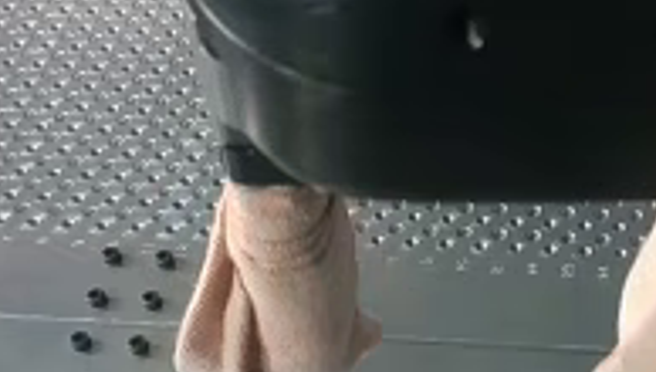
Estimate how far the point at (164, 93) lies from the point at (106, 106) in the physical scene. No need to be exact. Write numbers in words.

four centimetres

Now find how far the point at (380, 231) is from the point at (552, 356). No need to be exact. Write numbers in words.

thirteen centimetres

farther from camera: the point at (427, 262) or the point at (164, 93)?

the point at (164, 93)

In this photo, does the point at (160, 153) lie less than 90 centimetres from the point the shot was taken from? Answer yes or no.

yes

